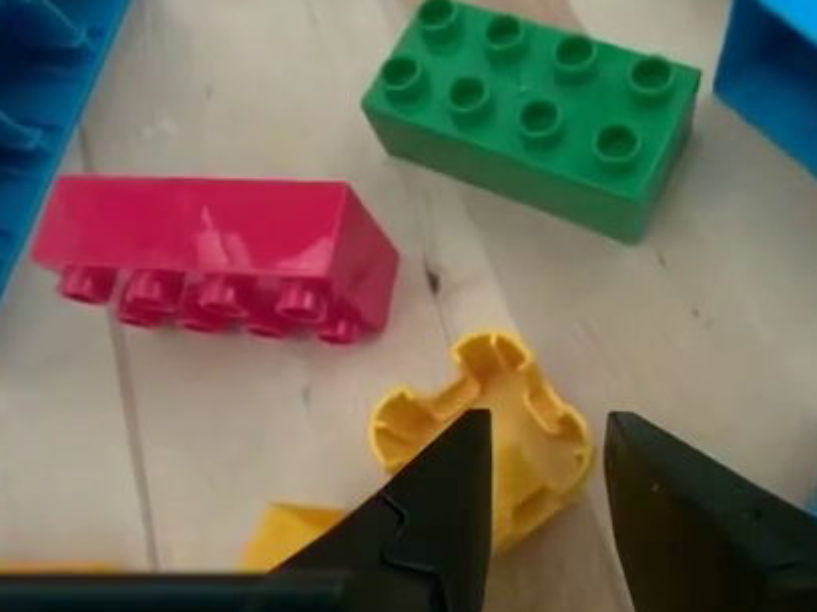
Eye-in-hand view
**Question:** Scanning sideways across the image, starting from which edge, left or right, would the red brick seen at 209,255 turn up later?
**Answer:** right

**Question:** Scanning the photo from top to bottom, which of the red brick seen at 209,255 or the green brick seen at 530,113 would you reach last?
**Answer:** the red brick

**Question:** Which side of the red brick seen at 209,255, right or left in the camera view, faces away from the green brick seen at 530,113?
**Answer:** left

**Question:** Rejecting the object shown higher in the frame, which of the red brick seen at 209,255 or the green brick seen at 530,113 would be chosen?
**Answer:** the red brick

